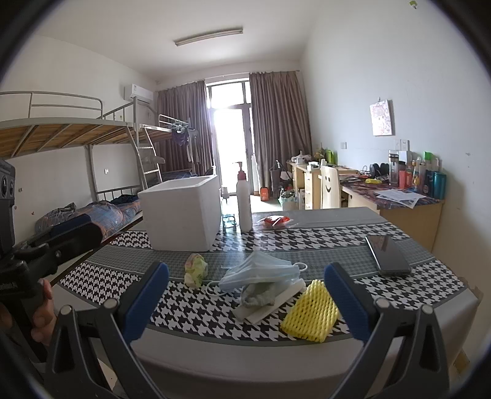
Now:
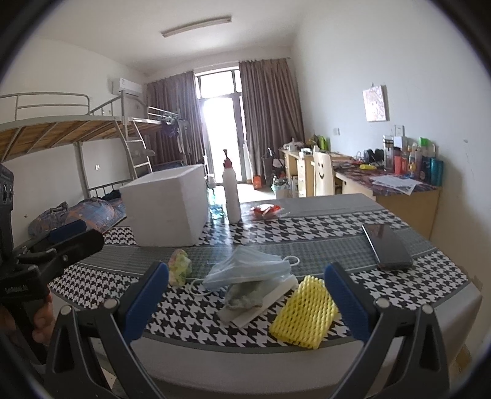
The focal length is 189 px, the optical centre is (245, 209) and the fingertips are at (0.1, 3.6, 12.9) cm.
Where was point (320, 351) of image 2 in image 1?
[326, 344]
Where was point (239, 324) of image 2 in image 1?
[253, 321]
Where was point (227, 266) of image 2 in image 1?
[243, 268]
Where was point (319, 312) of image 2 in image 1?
[324, 310]
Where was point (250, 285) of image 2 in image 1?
[264, 285]
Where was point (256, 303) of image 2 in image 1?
[269, 301]
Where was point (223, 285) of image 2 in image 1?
[238, 286]
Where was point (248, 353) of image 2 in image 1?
[261, 346]
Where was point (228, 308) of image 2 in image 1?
[243, 306]
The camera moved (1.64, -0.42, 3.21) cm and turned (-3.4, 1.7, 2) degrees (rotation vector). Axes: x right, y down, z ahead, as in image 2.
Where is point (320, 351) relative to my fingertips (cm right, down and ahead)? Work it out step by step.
Same point in image 1: (326, 344)
Lens distortion: too large to triangulate
Depth by eye ≈ 15.5 cm
Right of the camera ≈ 8.4 cm
Down from the camera ≈ 16.0 cm
Offset = (right, down, depth) − fingertips = (8.4, 16.0, 15.5) − (0.1, 3.6, 12.9) = (8.3, 12.4, 2.6) cm
Is that point where the fingertips would close? no
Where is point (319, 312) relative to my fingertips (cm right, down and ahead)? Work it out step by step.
Same point in image 1: (324, 310)
Lens distortion: too large to triangulate
Depth by eye ≈ 19.8 cm
Right of the camera ≈ 9.2 cm
Down from the camera ≈ 12.9 cm
Offset = (right, down, depth) − fingertips = (9.2, 12.9, 19.8) − (0.1, 3.6, 12.9) = (9.1, 9.3, 6.9) cm
Is that point where the fingertips would close? no
